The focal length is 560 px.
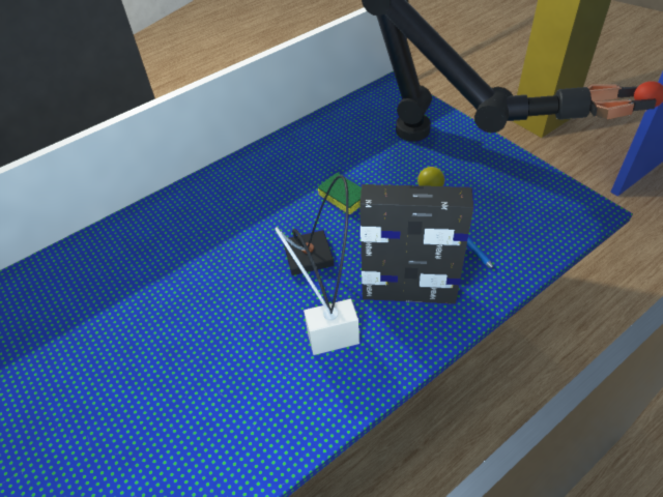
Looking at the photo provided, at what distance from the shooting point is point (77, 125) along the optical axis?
1.894 meters

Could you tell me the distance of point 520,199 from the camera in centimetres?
139.5

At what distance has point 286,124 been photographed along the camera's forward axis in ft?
5.403

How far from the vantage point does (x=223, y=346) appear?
1166 mm

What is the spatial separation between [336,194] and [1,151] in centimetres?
113.8

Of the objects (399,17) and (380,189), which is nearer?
(380,189)

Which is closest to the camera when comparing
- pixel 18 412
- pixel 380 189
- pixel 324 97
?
pixel 380 189

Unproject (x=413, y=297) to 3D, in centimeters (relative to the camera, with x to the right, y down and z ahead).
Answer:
(17.5, 10.5, 119.8)

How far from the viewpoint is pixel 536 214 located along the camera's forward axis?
53.45 inches

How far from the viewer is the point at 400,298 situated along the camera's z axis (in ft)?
3.957

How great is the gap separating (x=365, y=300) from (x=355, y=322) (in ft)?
0.452

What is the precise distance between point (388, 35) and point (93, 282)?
36.01 inches

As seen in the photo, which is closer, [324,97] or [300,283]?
[300,283]

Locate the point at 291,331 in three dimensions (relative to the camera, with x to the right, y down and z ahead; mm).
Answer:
(-83, 174, 1179)

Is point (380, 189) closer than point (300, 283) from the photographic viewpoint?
Yes

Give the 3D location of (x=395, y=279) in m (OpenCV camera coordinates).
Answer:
(0.131, 0.063, 1.157)

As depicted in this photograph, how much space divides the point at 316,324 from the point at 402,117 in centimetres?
70.4

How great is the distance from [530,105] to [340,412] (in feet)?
2.588

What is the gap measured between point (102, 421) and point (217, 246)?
1.518ft

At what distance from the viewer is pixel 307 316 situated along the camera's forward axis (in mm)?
1094

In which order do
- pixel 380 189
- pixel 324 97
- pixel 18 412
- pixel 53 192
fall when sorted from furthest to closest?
pixel 324 97
pixel 53 192
pixel 18 412
pixel 380 189

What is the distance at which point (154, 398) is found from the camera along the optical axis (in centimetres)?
109.7

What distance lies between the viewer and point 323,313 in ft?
3.576
